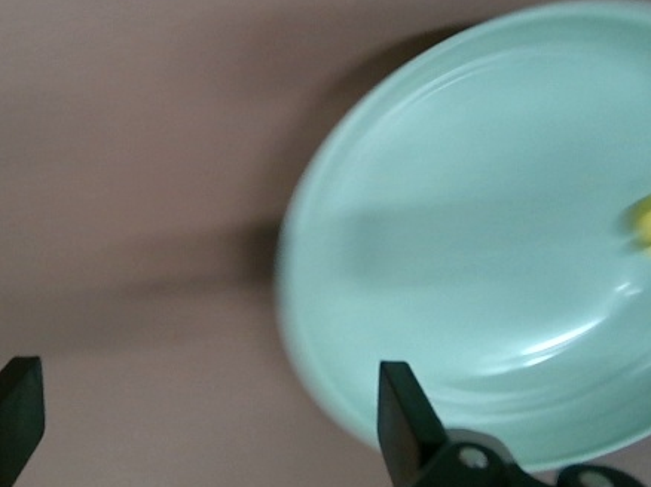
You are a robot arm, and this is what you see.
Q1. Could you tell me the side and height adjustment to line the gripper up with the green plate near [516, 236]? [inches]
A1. 4.7 inches to the right, then 0.8 inches up.

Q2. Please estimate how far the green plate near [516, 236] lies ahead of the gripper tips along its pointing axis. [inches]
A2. 2.9 inches.

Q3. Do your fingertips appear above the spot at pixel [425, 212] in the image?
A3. No.

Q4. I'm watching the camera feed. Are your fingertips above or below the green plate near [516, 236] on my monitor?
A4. Below.

